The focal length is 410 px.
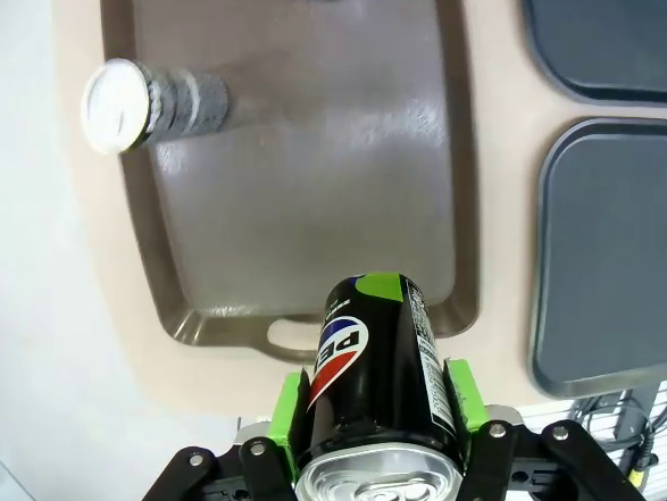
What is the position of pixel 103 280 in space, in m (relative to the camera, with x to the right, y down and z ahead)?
(-0.244, 0.030, 0.391)

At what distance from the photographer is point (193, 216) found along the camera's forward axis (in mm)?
347

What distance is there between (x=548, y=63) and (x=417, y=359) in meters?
0.258

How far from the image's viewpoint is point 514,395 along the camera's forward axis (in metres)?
0.364

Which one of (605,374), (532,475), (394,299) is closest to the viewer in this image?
(532,475)

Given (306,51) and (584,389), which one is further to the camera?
(584,389)

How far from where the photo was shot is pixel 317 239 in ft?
1.106

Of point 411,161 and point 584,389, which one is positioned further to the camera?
point 584,389

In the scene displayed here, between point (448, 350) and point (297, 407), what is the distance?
264 millimetres

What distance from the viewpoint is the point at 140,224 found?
0.337 m

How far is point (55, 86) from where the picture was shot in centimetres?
32.5

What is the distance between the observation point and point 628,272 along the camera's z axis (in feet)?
0.999

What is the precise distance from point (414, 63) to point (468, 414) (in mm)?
253

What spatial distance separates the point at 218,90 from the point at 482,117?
198 mm

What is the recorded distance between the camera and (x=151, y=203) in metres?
0.342

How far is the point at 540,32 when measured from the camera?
0.254 metres

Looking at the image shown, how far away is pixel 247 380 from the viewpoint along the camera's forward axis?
40.1 centimetres

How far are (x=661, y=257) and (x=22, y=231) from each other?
0.717m

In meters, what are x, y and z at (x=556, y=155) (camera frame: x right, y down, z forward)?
(0.173, -0.076, 0.284)

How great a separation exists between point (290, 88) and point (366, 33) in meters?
0.071

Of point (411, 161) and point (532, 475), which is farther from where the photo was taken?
point (411, 161)

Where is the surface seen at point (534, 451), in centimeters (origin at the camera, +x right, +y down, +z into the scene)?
(5.4, 5.4, 9.2)

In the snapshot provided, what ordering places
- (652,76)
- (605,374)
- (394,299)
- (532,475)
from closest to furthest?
1. (532,475)
2. (394,299)
3. (652,76)
4. (605,374)
